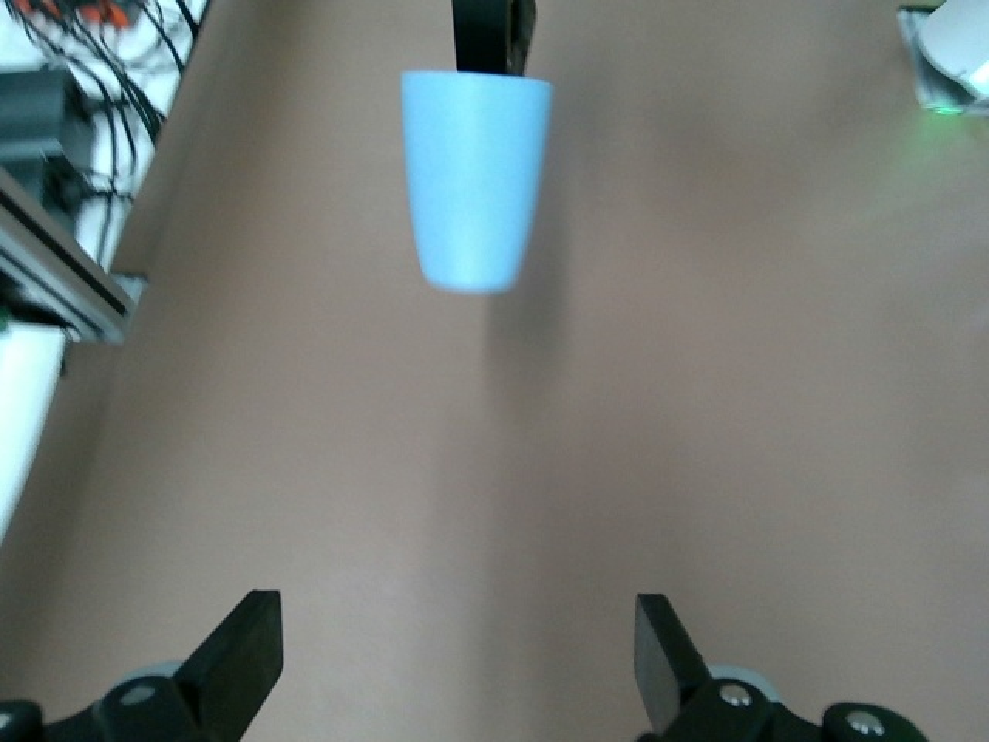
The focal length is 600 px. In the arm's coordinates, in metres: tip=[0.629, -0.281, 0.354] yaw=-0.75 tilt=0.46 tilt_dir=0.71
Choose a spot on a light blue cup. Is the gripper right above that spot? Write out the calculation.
Light blue cup: pixel (475, 127)
Where the gripper would land: (468, 606)
Error right in the image ≈ 0.004 m
Error up in the image ≈ 0.172 m
Image right, in the arm's axes = (cos(yaw), sin(yaw)) = (cos(-0.75), sin(-0.75)) = (0.732, -0.682)
Image up, in the arm's axes = (-sin(yaw), cos(yaw)) = (0.682, 0.732)
Move = error right × image right + error up × image up = 0.004 × (0.732, -0.682) + 0.172 × (0.682, 0.732) = (0.120, 0.123) m
New position = tip + move = (0.629, -0.281) + (0.120, 0.123) = (0.749, -0.158) m
Length of the move = √(0.120² + 0.123²) = 0.172 m
Lined up (within 0.02 m)? 0.172 ≥ 0.02, so no
